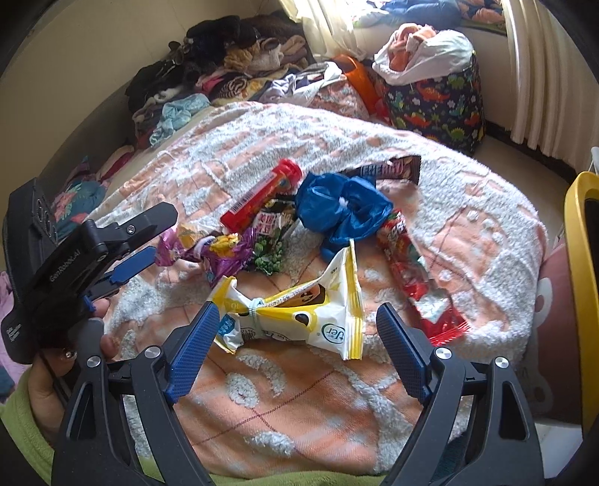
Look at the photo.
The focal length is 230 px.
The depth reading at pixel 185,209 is 276 millimeters.
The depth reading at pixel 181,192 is 328 millimeters.
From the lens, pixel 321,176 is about 177 millimeters away.
